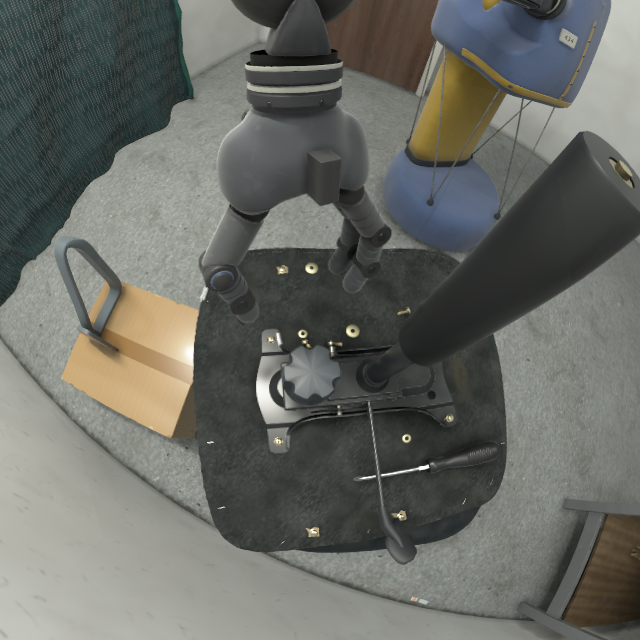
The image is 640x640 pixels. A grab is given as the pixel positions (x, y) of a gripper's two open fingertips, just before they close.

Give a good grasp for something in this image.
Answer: [[438, 448], [442, 474]]

